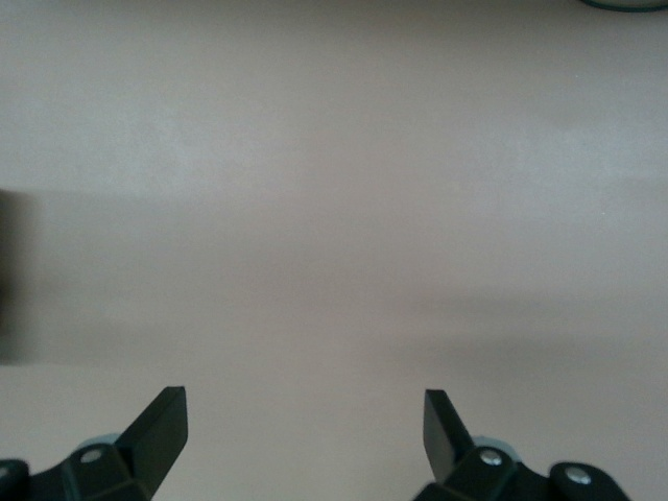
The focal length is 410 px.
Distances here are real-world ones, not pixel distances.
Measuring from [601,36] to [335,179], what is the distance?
1.325ft

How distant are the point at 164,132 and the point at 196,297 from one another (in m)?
0.23

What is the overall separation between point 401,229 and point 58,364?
53.3 centimetres

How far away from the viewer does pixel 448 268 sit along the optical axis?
57.0cm

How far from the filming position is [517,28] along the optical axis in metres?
0.54

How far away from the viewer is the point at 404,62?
53.9 centimetres

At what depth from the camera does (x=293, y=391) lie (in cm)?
58.8

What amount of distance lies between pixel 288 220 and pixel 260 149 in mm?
104

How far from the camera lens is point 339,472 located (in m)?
0.60

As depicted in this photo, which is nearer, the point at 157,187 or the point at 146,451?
the point at 146,451

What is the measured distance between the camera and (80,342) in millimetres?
580

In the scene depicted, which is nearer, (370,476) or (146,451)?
(146,451)

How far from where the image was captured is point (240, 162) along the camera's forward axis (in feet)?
1.81

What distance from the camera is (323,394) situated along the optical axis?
0.59 meters

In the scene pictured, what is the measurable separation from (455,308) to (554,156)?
0.25 meters

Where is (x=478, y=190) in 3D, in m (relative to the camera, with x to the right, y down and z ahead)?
(0.196, -0.085, 0.558)

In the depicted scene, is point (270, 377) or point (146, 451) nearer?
point (146, 451)

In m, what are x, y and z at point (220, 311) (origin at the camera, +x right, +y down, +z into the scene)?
(-0.165, 0.085, 0.575)

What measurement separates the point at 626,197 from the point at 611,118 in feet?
0.37

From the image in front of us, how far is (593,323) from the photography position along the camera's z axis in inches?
22.78

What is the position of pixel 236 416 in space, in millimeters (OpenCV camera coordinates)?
(-147, 243, 591)
